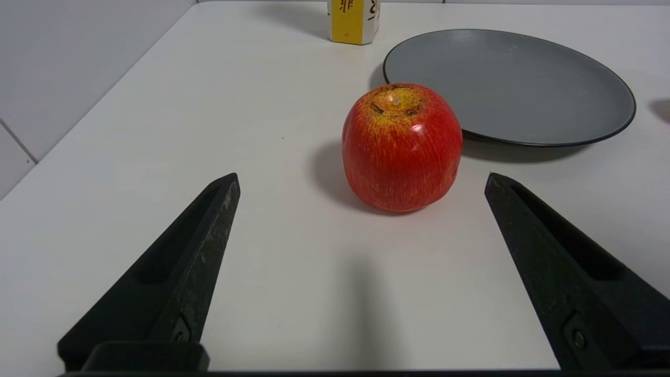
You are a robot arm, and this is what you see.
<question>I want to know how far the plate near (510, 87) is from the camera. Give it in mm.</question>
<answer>335 millimetres</answer>
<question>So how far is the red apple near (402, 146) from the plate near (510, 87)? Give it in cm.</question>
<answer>21.7 centimetres</answer>
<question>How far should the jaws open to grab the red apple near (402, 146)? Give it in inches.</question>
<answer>2.8 inches</answer>
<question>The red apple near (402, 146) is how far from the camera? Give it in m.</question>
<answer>0.187 metres</answer>
